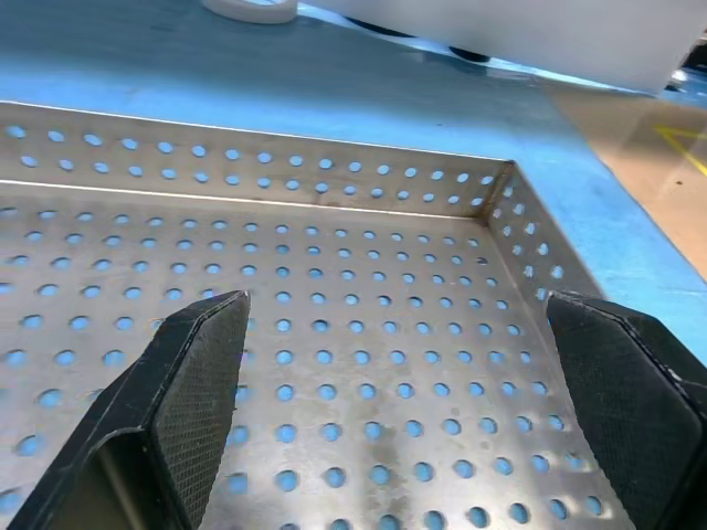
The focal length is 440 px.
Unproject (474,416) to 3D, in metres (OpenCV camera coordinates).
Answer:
(0.048, 0.056, 0.163)

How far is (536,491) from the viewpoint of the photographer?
0.480 feet

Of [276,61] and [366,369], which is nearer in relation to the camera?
[366,369]

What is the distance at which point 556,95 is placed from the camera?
442 mm

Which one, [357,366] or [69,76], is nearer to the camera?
[357,366]

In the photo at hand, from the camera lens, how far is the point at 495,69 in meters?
0.462

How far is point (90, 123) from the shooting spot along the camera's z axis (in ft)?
0.618

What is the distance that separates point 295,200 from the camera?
0.751 feet

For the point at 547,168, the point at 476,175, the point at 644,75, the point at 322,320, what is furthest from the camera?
the point at 644,75

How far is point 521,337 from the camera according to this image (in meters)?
0.198

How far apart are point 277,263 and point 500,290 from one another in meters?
0.112

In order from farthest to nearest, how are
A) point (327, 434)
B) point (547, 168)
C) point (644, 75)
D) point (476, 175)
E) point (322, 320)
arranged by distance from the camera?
point (644, 75)
point (547, 168)
point (476, 175)
point (322, 320)
point (327, 434)

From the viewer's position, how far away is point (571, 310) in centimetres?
8.9

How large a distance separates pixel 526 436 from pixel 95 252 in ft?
0.612

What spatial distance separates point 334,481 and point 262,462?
23mm

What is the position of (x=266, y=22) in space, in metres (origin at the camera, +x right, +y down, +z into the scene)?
(-0.074, -0.230, 0.404)

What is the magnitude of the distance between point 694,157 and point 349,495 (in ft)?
1.485

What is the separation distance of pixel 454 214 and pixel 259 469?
0.576ft

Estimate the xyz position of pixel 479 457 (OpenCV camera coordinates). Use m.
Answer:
(0.047, 0.067, 0.151)

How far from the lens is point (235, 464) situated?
0.133 m

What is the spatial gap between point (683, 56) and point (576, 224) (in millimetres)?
364

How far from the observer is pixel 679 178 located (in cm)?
35.8
